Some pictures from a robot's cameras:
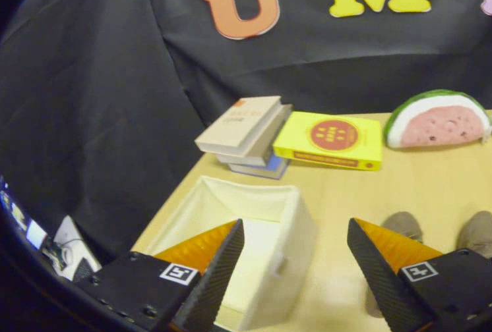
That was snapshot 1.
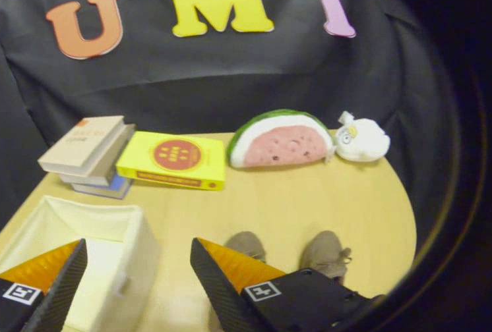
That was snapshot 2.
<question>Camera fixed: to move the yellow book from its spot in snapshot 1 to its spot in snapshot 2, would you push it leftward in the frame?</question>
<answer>Yes</answer>
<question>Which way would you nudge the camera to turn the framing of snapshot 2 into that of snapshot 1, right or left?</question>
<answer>Left</answer>
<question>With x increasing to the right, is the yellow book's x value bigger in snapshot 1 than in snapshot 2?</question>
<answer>Yes</answer>
